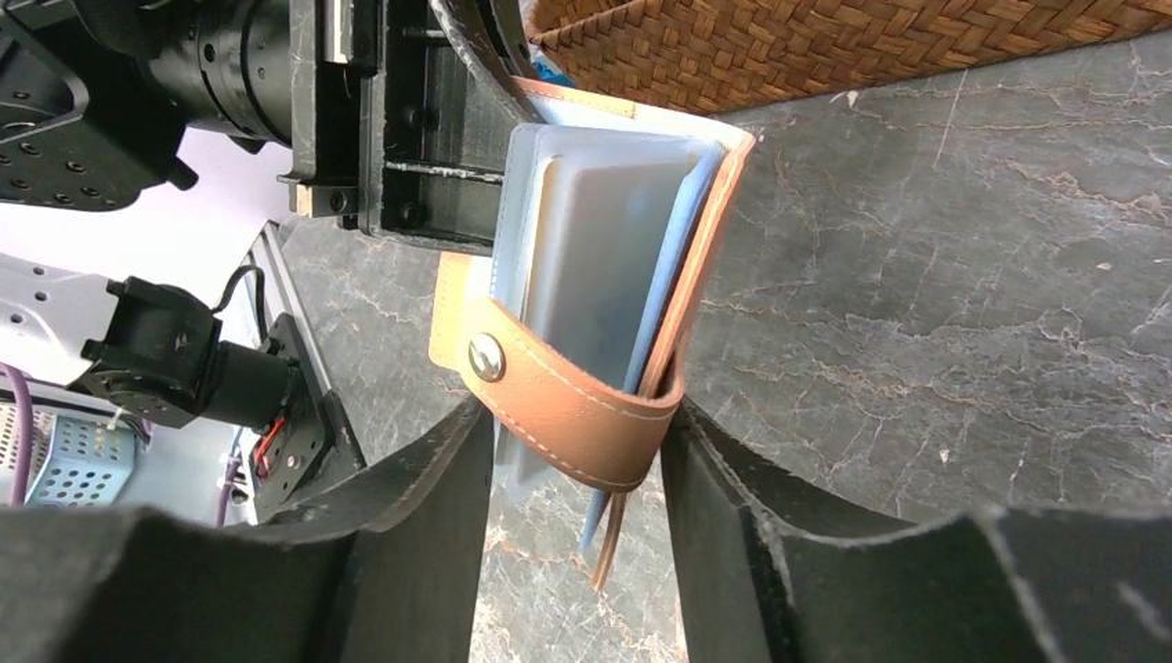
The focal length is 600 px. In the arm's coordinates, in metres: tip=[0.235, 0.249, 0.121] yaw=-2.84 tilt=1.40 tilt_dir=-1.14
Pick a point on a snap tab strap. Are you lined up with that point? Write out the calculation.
Snap tab strap: pixel (582, 401)
Where the gripper would land if lowered straight down: (576, 400)
Offset right in the picture ≈ 0.024 m
Offset up in the picture ≈ -0.014 m
Picture right, in the arm's axes = (cos(yaw), sin(yaw)) = (cos(-2.84), sin(-2.84)) = (-0.955, -0.297)
Picture up, in the arm's axes = (-sin(yaw), cos(yaw)) = (0.297, -0.955)
Move = offset right · picture right + offset up · picture up = 0.024 · (-0.955, -0.297) + (-0.014) · (0.297, -0.955) = (-0.027, 0.006) m
Target = tip + move = (0.235, 0.249) + (-0.027, 0.006) = (0.208, 0.255) m
Distance to move = √((-0.027)² + 0.006²) = 0.028 m
Lined up (within 0.02 m)? 0.028 ≥ 0.02, so no
